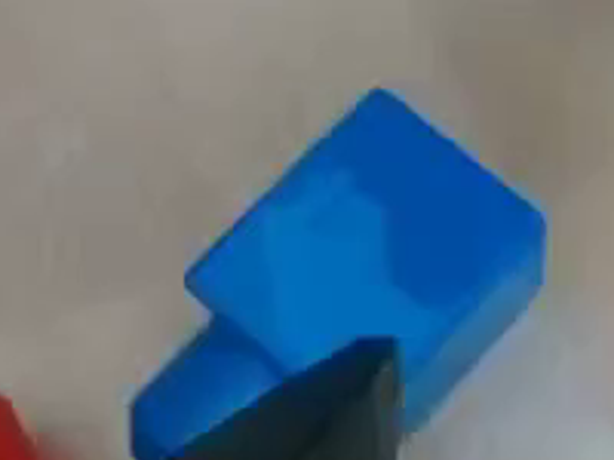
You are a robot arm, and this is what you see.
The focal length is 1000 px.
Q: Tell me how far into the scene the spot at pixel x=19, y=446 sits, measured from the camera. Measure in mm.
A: 146 mm.
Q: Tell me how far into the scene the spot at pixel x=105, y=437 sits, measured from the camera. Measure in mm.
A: 157 mm.
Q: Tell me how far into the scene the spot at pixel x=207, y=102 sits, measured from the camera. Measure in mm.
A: 173 mm.
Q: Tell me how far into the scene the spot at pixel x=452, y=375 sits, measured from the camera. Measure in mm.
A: 139 mm.
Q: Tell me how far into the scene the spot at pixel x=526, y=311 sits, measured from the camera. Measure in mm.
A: 150 mm.
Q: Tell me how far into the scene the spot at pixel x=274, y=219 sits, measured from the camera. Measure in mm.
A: 132 mm.
